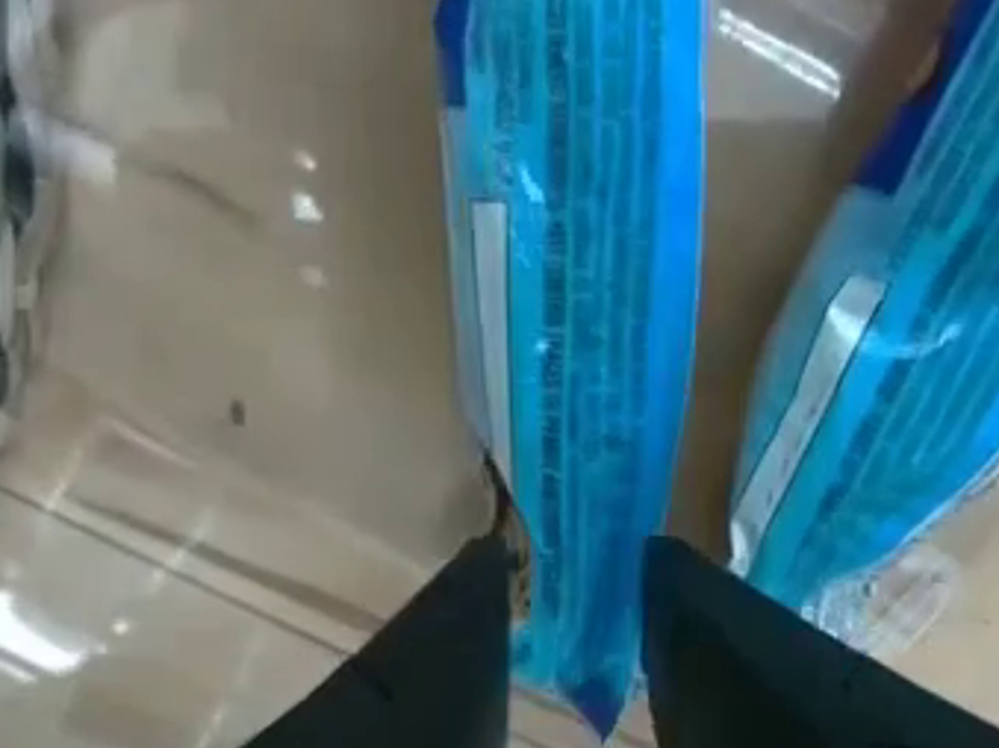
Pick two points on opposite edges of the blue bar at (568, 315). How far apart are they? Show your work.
Actual span ≈ 2.6 cm
Edges: (458, 314), (693, 318)
Span in pixels = √((693 - 458)² + (318 - 314)²) = 235 px
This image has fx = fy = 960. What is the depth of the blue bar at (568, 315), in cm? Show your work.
Depth = focal length · actual span / span in pixels = 960 · 2.6 / 235 = 10.6 cm
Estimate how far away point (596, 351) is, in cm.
10.3
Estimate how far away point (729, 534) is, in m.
0.139
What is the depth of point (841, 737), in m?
0.063
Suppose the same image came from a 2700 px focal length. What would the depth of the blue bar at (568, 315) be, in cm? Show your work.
Depth = focal length · actual span / span in pixels = 2700 · 2.6 / 235 = 29.9 cm
